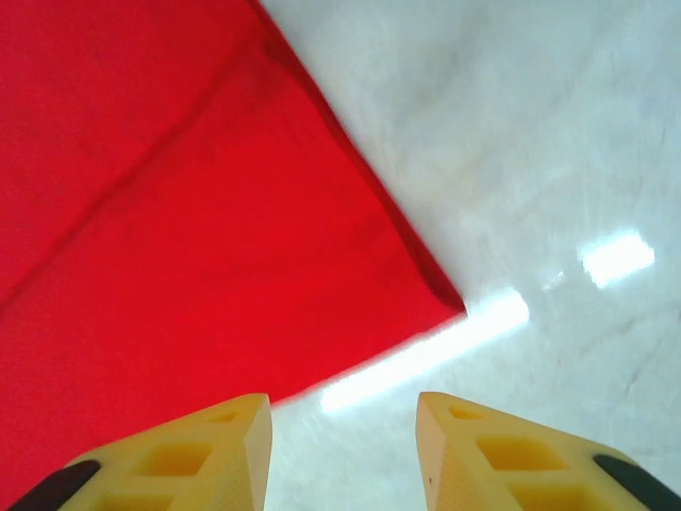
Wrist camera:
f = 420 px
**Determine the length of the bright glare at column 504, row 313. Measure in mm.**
About 112 millimeters, I think.

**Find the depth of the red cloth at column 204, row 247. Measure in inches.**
Roughly 7.5 inches.

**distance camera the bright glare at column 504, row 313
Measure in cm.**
I'd estimate 17.6 centimeters.

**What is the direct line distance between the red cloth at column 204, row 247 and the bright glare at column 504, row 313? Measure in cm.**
About 13.5 centimeters.

